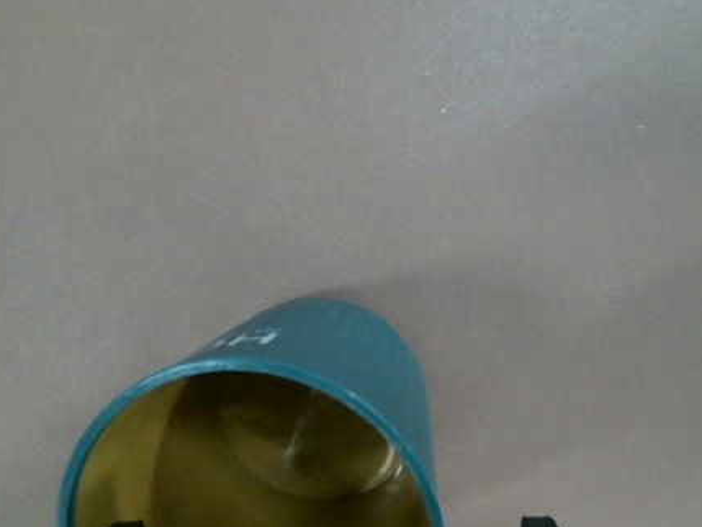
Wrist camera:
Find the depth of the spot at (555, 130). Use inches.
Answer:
8.7 in
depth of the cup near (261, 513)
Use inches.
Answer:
7.9 in
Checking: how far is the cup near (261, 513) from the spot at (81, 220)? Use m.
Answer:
0.119 m
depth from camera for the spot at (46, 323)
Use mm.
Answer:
230 mm
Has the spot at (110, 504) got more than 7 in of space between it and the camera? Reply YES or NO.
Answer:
NO
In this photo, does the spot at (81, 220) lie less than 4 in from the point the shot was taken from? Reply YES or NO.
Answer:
NO
